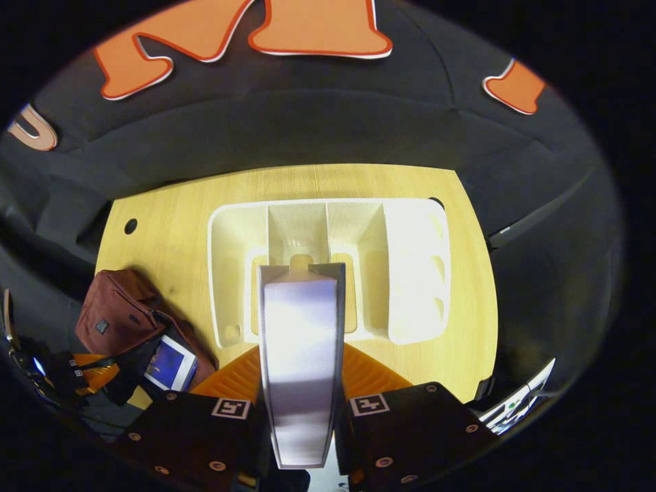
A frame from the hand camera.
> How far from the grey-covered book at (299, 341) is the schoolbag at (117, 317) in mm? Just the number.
474
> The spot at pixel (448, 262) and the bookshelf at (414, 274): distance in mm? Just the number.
67
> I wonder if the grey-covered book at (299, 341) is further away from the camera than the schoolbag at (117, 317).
No.
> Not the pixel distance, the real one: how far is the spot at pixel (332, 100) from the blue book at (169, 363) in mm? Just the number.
623
